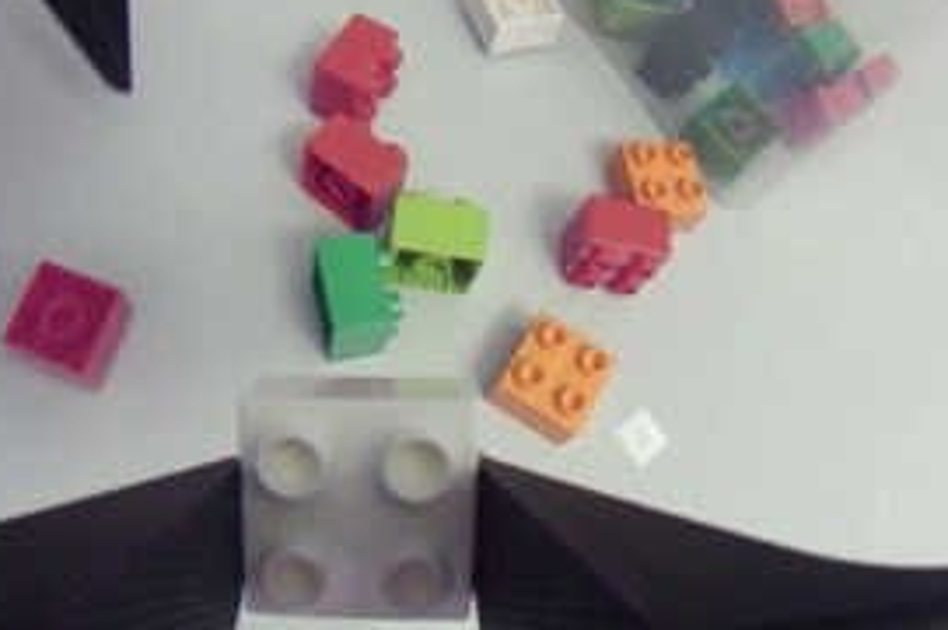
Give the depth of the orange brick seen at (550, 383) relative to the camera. The depth is 253 millimeters.
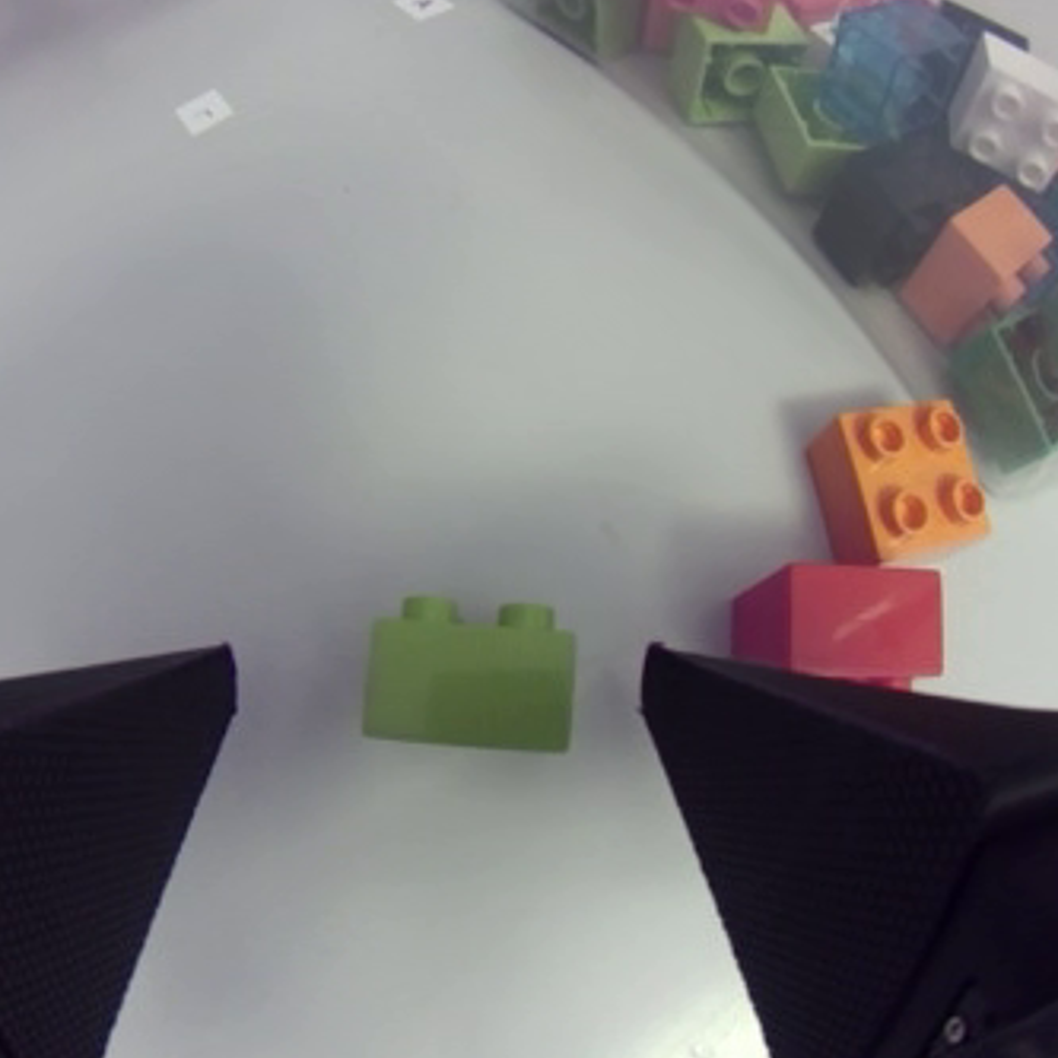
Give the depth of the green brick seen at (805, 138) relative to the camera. The depth is 133 millimeters.
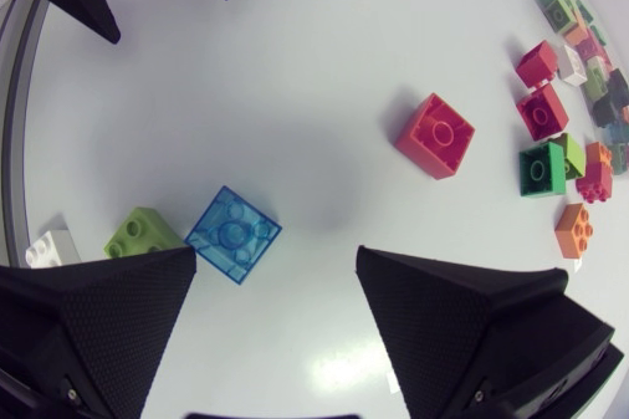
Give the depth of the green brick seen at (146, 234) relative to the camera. The depth is 122 millimeters.
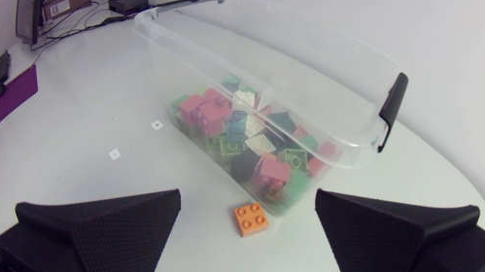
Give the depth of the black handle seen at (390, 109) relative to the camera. The depth is 129 millimeters.
